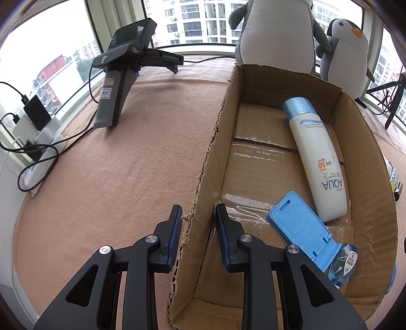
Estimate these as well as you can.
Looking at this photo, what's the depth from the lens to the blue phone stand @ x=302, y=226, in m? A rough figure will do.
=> About 0.11 meters from the camera.
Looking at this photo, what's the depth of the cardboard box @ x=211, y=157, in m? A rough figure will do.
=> About 0.09 meters from the camera.
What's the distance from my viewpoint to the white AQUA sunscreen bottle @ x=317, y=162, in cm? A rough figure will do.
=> 12 centimeters or so.
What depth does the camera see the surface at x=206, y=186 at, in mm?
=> Around 91 millimeters.
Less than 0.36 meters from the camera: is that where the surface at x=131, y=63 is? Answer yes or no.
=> Yes.
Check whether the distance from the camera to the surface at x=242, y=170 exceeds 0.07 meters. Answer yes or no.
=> Yes.
